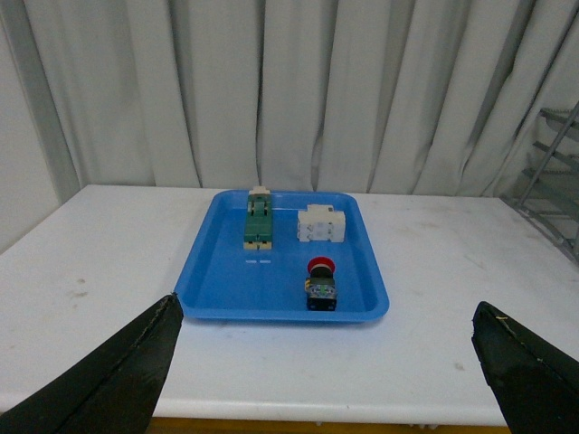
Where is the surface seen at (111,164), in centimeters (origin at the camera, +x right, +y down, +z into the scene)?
(-35.4, -11.7, 71.7)

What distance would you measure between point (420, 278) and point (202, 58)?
1.606 ft

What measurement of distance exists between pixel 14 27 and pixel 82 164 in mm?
245

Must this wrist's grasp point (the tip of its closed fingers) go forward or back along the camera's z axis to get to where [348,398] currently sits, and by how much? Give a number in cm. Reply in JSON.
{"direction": "forward", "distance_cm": 25.2}

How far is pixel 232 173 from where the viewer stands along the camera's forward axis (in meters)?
0.721

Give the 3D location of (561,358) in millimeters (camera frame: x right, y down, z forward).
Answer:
(58, 29, 76)

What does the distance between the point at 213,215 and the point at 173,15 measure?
0.323 m

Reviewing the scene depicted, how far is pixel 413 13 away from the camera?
551mm

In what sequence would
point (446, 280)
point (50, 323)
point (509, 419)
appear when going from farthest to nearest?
point (446, 280) > point (50, 323) > point (509, 419)

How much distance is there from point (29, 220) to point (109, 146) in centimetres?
19.1

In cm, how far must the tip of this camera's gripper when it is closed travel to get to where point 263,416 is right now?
29.6

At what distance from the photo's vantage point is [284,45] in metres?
0.581

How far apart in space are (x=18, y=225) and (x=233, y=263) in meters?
0.375

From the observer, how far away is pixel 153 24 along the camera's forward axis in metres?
0.567

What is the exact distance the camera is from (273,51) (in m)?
0.585

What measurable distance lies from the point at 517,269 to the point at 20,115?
828 millimetres

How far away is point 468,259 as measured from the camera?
0.566 metres

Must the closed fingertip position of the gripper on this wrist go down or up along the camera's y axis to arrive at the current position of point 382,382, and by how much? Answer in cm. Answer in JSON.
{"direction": "down", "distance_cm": 14.4}

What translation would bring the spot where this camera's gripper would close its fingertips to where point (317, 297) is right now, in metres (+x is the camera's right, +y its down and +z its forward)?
(0.026, 0.069, 0.332)

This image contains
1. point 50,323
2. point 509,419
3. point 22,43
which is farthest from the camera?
point 22,43

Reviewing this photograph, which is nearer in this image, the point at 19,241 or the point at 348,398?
the point at 348,398

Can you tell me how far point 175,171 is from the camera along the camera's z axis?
0.719 meters

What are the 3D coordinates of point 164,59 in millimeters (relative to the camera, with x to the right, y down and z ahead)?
(-207, -272, 596)

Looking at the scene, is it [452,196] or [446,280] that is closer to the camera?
[446,280]

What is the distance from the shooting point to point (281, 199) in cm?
67.2

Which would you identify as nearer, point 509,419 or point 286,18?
point 509,419

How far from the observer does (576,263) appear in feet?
1.849
